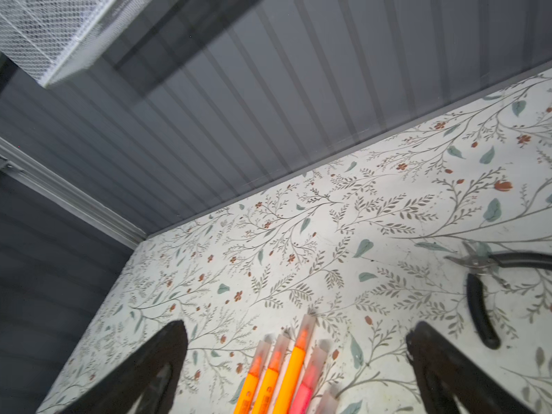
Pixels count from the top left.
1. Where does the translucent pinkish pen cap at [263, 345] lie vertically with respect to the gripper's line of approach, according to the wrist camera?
Down: 199 mm
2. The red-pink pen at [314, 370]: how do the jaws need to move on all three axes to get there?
Right: 18 mm / down: 171 mm / forward: 82 mm
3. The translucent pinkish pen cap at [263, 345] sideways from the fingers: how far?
Left: 42 mm
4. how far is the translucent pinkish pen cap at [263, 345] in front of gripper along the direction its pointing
Roughly 126 mm
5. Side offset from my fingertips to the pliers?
Right: 180 mm
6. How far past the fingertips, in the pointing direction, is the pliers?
Roughly 113 mm
